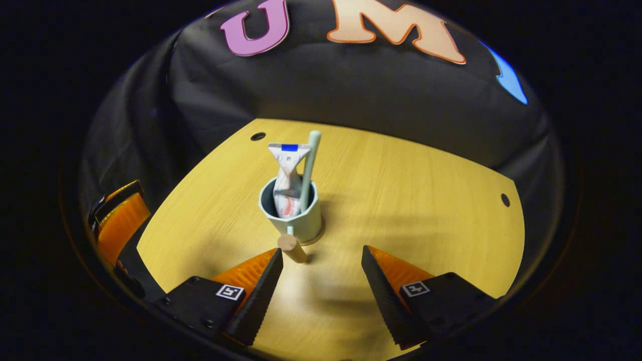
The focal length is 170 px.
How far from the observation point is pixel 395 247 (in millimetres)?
246

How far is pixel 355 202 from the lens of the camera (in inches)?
12.56

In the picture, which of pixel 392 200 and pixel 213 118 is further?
pixel 213 118

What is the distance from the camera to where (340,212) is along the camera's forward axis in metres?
0.306

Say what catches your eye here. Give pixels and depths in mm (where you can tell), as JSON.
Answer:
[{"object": "desk", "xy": [426, 201], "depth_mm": 305}, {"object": "cup", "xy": [296, 220]}, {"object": "coaster", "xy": [317, 238], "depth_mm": 271}]

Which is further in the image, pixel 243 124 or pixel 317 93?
pixel 243 124

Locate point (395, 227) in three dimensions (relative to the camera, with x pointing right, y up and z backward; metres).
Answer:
(0.140, -0.094, -0.273)

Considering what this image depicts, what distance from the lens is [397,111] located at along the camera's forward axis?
0.375m

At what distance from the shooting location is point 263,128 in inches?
21.88

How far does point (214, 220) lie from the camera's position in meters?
0.305

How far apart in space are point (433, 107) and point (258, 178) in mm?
523

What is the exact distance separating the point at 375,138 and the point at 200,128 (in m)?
0.720

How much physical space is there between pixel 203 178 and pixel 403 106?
636 millimetres

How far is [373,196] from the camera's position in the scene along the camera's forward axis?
0.326m

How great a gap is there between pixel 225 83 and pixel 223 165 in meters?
0.334

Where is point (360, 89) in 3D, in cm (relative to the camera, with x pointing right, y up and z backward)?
(10.7, 29.3, -35.9)

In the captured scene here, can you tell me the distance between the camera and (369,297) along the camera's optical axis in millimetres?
191

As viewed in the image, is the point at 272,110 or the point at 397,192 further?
the point at 272,110
